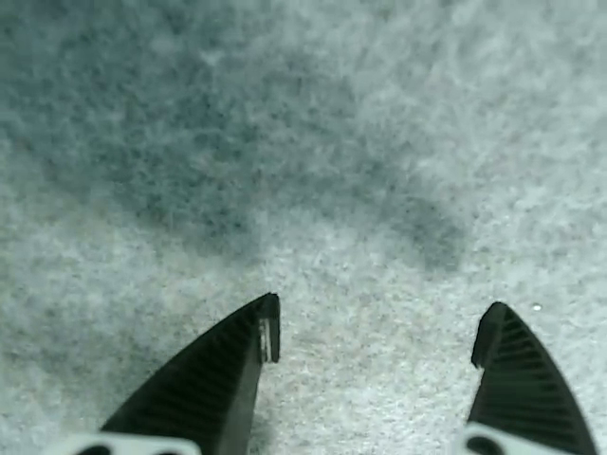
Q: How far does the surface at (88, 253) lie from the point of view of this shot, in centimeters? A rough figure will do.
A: It's 13 centimeters away.
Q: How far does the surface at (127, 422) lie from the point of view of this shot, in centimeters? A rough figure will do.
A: It's 8 centimeters away.
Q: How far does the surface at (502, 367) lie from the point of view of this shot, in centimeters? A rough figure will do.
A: It's 9 centimeters away.
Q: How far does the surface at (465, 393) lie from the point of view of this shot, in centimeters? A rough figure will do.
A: It's 15 centimeters away.
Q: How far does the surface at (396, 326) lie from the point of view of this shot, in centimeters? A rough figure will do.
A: It's 14 centimeters away.
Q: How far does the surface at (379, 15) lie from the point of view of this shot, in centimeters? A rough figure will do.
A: It's 9 centimeters away.
